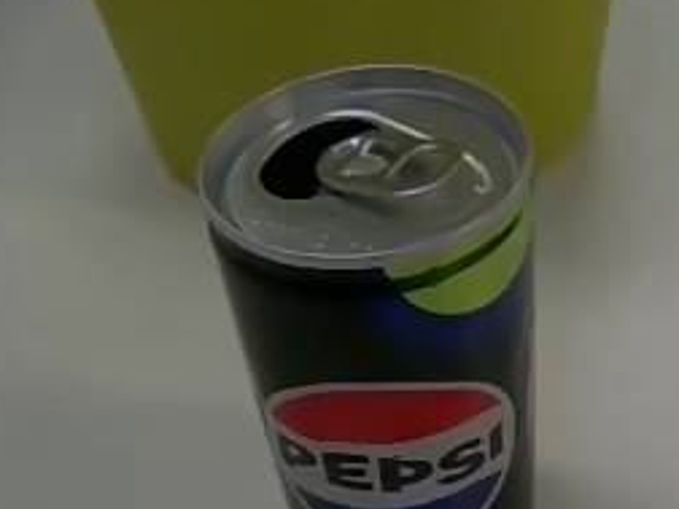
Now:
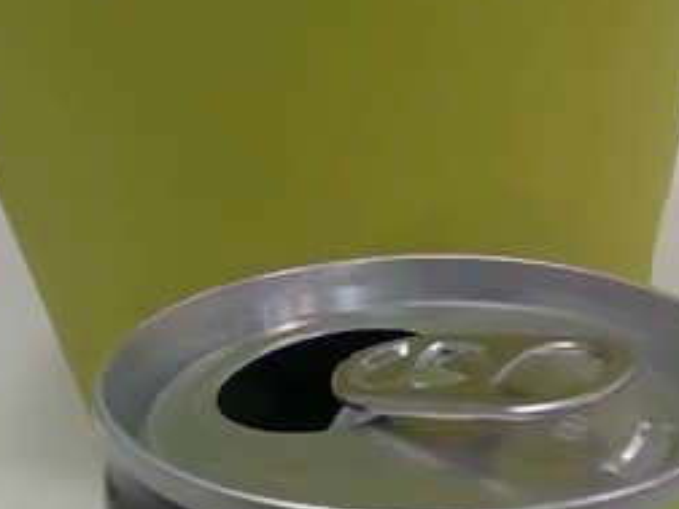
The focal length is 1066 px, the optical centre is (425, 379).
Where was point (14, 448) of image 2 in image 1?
[112, 196]
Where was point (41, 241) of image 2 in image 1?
[128, 28]
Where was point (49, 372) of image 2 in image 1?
[134, 141]
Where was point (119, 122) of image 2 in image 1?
out of view
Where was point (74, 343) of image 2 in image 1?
[154, 110]
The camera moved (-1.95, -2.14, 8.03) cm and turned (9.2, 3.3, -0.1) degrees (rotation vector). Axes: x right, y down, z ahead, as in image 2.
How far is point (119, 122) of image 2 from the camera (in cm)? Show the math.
Same point in image 1: out of view, so can't triangulate
Depth by eye ≈ 18.4 cm
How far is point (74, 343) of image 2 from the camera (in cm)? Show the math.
Same point in image 1: (154, 110)
Lens distortion: small
With the camera's turn undone = (154, 110) rotated by (-9.2, -3.3, 0.1) degrees = (96, 283)
Parallax in y = 283 - 343 = -60 px
Pixels from centre = 283 - 379 = -96 px
Depth = (focal length * move down - pixels from centre * move ahead) / parallax = (1066 * (-2.14) - (-96) * 8.03) / (-60) = (-2281.24 - (-770.88)) / (-60) = -1510.36 / (-60) = 25.2 cm
